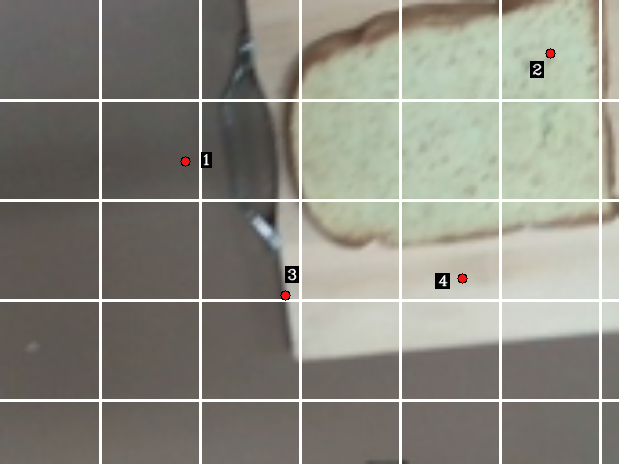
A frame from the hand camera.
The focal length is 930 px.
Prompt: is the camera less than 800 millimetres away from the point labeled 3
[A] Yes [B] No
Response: [A] Yes

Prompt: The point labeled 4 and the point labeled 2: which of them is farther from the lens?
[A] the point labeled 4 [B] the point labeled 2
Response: [A] the point labeled 4

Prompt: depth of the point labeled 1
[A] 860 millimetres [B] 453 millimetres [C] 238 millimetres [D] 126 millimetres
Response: [B] 453 millimetres

